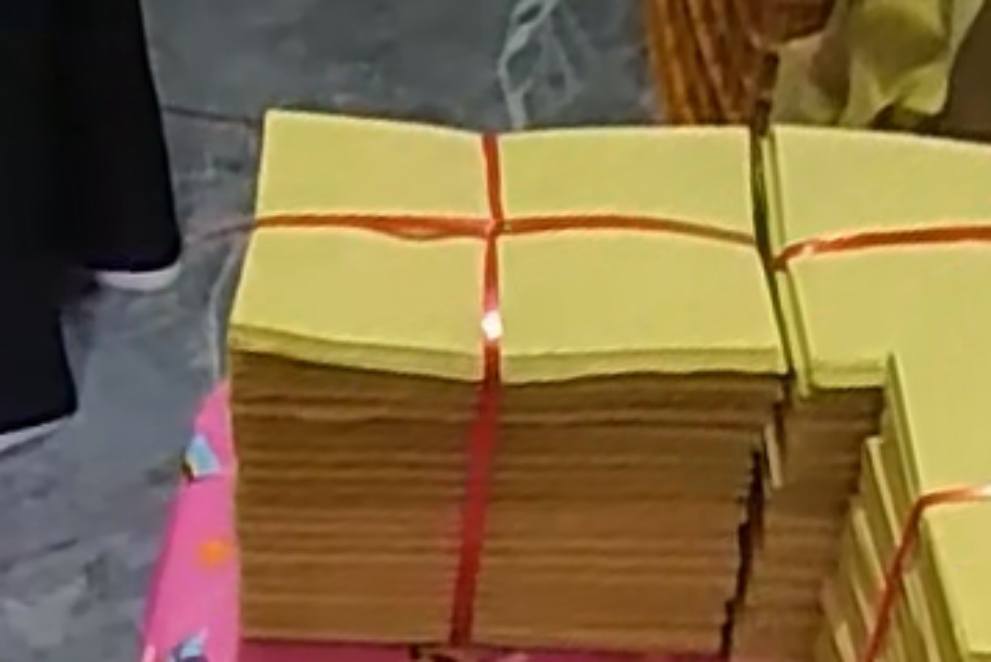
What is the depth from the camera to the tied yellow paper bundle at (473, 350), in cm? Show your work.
Edges: (226, 372), (786, 372)
Real span across the line of sight ≈ 18.5 cm
Span in pixels = 786 - 226 = 560 px
Focal length ≈ 1800 px
Distance from the camera = focal length * real span / span in pixels = 1800 * 18.5 / 560 = 59.5 cm
